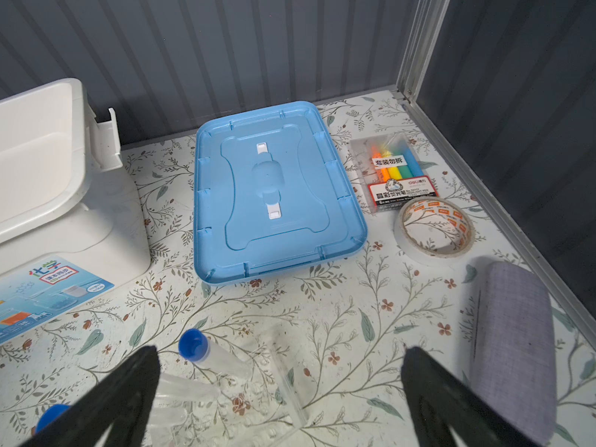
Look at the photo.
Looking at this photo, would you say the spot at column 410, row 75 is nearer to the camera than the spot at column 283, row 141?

Nope.

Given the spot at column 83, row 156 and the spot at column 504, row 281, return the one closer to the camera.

spot at column 83, row 156

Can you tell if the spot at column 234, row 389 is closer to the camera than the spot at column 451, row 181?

Yep.

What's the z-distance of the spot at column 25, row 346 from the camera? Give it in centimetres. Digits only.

30.2

